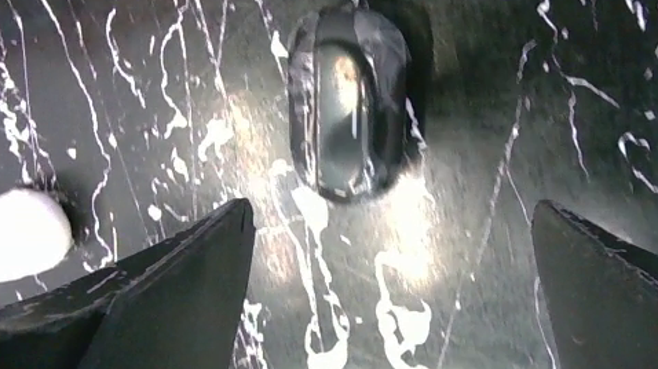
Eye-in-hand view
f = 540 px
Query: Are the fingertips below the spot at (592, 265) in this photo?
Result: No.
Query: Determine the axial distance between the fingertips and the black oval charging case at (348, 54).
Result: Looks like 4.2 cm.
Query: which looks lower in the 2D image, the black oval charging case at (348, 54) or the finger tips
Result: In the 2D image, the finger tips appear lower than the black oval charging case at (348, 54).
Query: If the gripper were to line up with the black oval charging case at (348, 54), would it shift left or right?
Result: The black oval charging case at (348, 54)? left.
